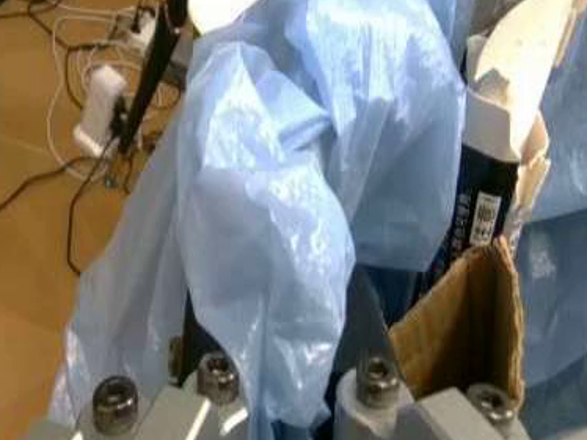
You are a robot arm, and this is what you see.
> Let me know whether the point at 43,351 is farther from the camera than 200 cm.
[a] No
[b] Yes
[a]
> Could you estimate how far the point at 71,274 is from the camera?
[a] 105.5 cm
[b] 152.7 cm
[a]
> How far is the point at 74,247 to the point at 18,222?
[a] 6.7 cm
[b] 12.8 cm
[b]
> camera to the point at 96,139 distance pls
[a] 57.9 cm
[b] 126.4 cm
[c] 276.1 cm
[d] 26.5 cm
[b]
